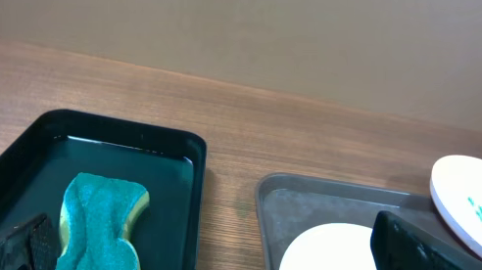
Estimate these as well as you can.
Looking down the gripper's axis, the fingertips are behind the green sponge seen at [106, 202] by 14.0 centimeters.
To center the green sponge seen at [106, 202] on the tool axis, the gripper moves 9.2 centimeters left and 11.3 centimeters down.
